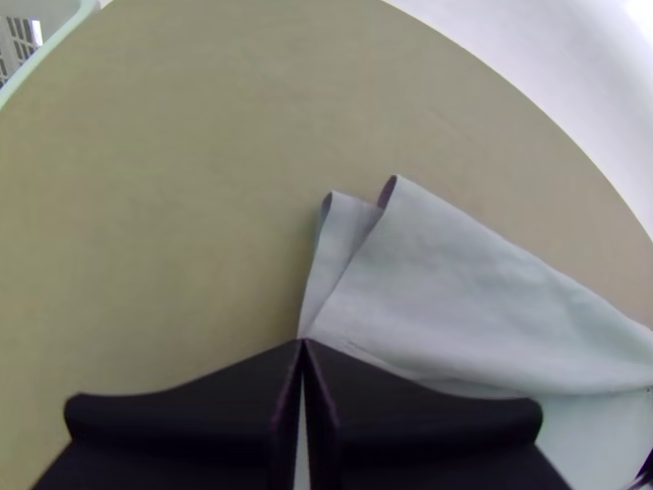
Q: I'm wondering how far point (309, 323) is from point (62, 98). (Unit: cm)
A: About 20.4 centimetres.
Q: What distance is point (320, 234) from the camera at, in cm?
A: About 17.3 centimetres.
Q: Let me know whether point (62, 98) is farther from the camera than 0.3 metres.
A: No.
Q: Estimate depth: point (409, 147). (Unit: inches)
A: About 8.8 inches.
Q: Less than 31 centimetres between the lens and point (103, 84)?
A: Yes.
